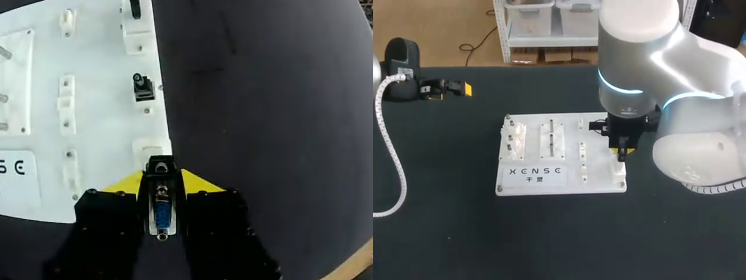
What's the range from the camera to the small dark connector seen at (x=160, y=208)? 10.8cm
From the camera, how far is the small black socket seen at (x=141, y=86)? 17.0cm
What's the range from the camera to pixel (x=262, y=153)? 21.9cm
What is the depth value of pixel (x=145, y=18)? 17.2cm
